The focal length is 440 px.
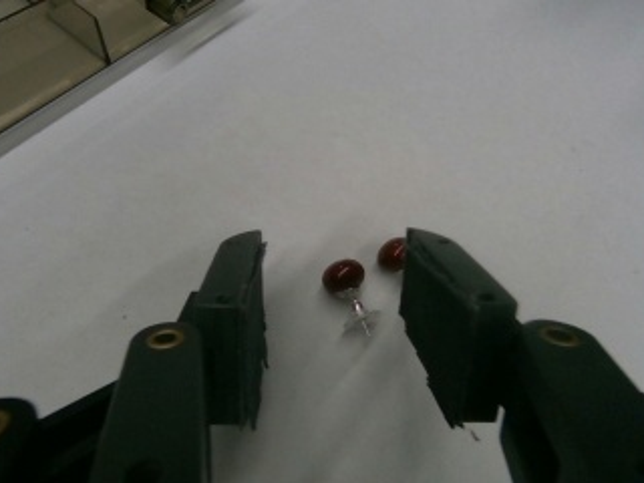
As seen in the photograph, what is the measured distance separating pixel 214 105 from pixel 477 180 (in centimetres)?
9.1

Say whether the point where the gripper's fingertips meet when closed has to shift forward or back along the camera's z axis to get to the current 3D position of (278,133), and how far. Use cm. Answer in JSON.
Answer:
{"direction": "forward", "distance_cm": 3.0}

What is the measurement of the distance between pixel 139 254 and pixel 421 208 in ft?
0.28

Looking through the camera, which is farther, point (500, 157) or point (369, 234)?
point (500, 157)

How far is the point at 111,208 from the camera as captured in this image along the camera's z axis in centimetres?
12.2

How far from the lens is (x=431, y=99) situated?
16.2 cm

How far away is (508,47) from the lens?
0.18m

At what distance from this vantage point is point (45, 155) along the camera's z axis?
125 millimetres

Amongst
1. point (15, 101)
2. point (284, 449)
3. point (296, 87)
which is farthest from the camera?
point (296, 87)

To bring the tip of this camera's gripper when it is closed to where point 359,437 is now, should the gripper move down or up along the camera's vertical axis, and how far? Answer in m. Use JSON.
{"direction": "down", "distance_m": 0.040}

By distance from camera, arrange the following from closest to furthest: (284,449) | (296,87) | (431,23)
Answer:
(284,449) < (296,87) < (431,23)

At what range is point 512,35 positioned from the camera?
0.613ft

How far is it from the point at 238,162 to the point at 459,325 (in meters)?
0.09

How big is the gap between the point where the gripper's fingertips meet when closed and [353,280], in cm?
0.9

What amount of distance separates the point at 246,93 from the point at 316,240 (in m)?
0.06

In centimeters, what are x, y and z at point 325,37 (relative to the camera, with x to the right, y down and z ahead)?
(0.1, -7.9, 16.9)

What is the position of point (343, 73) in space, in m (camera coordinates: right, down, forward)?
(0.007, -0.062, 0.161)

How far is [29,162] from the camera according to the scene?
0.12m

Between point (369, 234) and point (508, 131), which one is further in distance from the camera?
point (508, 131)

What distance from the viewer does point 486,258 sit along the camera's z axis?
0.444 ft

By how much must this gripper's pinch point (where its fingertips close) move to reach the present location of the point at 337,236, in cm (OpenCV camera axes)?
(0.4, -0.9, 1.6)

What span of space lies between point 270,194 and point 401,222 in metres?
0.04

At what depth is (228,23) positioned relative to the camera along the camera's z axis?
164 mm

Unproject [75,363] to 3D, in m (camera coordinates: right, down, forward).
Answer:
(-0.060, 0.030, 0.102)

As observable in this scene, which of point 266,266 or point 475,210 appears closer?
point 266,266

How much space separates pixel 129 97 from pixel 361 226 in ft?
0.29

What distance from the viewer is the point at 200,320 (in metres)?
0.07
